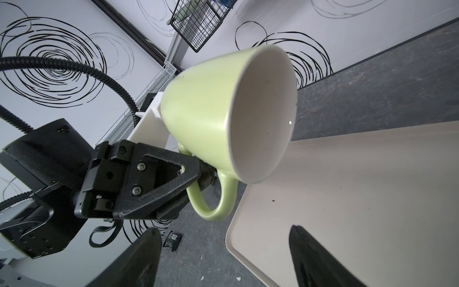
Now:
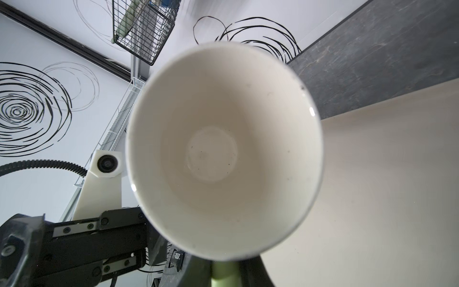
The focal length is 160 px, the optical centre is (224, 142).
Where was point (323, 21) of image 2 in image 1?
[361, 49]
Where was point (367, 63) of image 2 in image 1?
[400, 93]
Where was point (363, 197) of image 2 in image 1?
[380, 206]
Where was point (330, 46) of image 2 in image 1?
[364, 72]
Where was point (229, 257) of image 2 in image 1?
moved
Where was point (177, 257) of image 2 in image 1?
[174, 238]
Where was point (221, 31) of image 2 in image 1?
[262, 38]
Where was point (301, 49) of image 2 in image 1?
[334, 71]
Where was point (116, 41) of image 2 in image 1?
[172, 23]
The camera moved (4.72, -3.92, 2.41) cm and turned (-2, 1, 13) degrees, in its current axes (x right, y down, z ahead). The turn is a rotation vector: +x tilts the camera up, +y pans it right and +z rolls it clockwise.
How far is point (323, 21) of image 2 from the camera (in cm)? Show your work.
Same point in image 1: (361, 49)
Lens distortion: small, but non-square pixels can throw off triangulation
Depth ~ 38.2 cm
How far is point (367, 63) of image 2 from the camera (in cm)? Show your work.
Same point in image 1: (400, 93)
Lens distortion: small, but non-square pixels can throw off triangulation
Depth ~ 25.6 cm
